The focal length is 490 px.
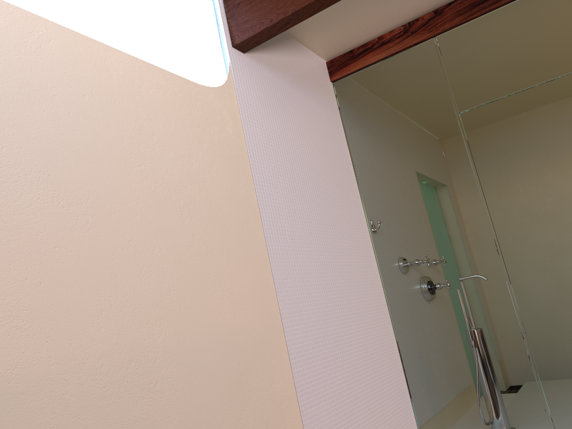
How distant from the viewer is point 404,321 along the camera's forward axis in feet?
9.16

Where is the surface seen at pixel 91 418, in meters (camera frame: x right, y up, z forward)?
(-0.48, -0.45, 1.22)

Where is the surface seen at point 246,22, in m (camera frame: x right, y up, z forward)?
(-0.18, 0.96, 2.25)

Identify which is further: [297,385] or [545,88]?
[545,88]

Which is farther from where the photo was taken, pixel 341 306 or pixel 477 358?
pixel 477 358

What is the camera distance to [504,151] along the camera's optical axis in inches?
100

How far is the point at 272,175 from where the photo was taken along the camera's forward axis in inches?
87.5

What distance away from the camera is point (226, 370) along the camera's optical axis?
5.40 feet

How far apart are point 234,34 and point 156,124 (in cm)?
82

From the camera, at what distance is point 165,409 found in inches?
55.4

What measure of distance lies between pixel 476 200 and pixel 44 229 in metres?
2.12

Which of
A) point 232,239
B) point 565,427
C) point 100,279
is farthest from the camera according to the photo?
point 565,427

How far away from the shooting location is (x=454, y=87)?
8.95ft

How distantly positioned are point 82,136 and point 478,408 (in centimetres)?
228

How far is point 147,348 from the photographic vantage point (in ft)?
4.61

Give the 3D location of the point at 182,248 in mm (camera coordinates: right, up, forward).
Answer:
(-339, -48, 1626)

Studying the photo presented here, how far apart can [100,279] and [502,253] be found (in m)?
1.99

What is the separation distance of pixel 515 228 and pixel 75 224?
6.82ft

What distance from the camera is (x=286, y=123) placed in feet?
8.14

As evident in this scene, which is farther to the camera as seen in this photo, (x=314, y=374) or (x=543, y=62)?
(x=543, y=62)

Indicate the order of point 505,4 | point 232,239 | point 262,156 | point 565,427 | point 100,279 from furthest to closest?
point 505,4
point 565,427
point 262,156
point 232,239
point 100,279

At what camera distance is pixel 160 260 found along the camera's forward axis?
153 centimetres

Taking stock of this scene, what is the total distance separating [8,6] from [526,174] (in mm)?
2291
